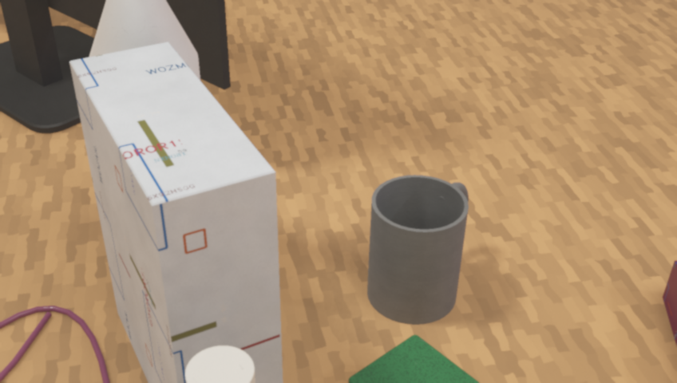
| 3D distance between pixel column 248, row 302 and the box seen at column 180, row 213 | 7.8 cm. |
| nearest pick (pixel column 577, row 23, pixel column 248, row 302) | Pixel column 248, row 302. |
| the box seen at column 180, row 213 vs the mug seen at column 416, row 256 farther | The mug. |
